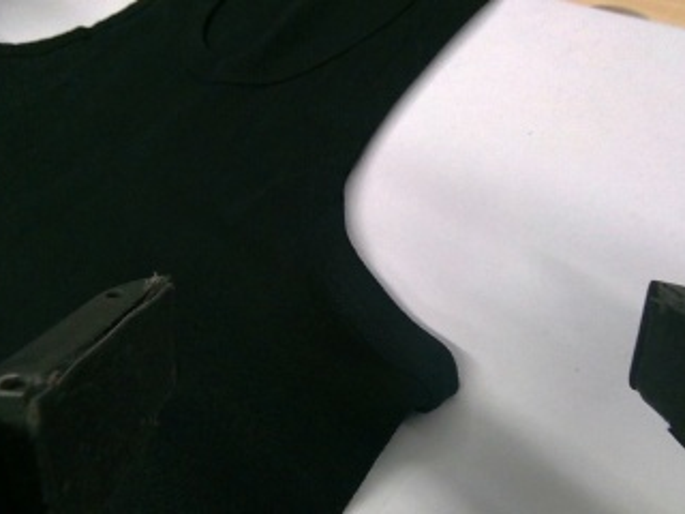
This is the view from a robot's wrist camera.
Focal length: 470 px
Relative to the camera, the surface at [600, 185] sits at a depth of 16.8 cm.
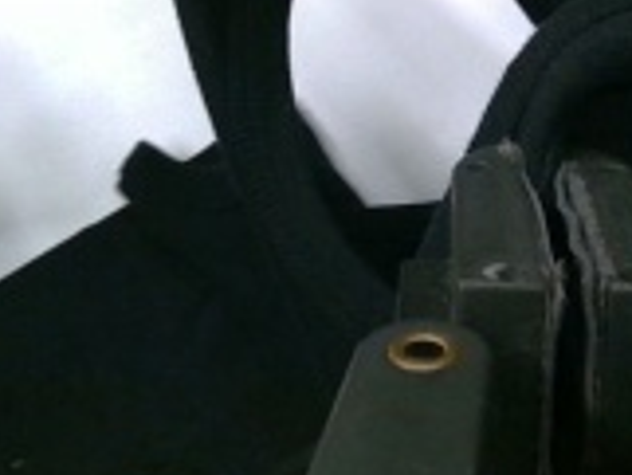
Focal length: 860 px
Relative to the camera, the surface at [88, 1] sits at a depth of 46.0 cm.
